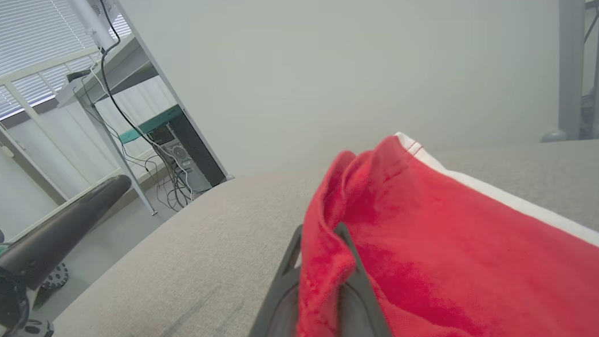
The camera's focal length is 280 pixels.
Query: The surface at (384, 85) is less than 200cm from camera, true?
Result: Yes
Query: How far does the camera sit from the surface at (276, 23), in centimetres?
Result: It's about 69.1cm away.
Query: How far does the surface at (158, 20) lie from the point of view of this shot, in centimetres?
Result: The surface at (158, 20) sits about 85.5cm away.
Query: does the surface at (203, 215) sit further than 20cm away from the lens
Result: Yes
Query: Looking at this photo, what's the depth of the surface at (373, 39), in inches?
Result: Approximately 23.7in.
